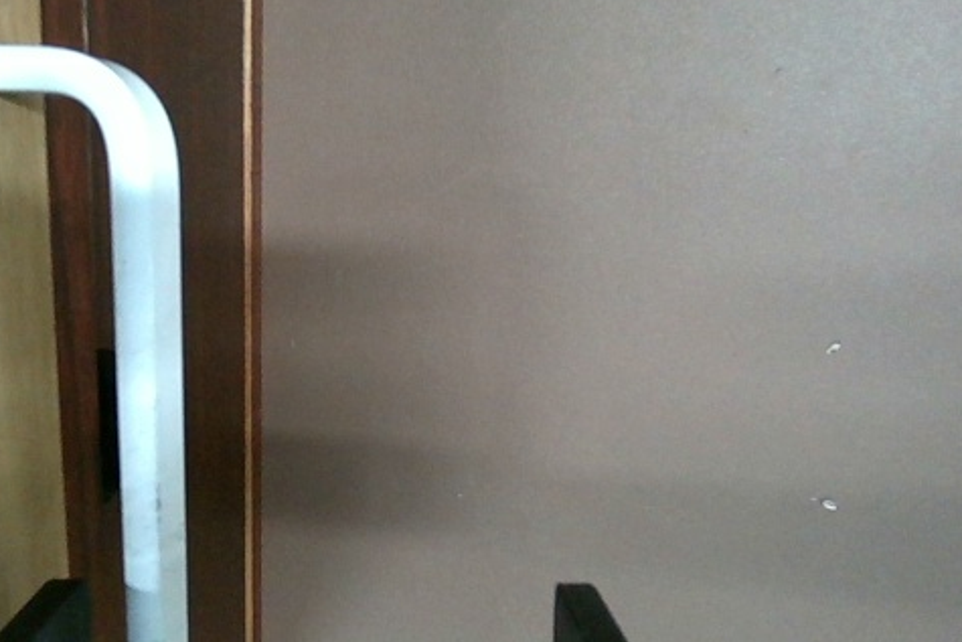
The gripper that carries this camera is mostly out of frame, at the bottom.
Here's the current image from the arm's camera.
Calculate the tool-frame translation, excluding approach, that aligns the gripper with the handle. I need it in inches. 1.2 left, 3.9 up
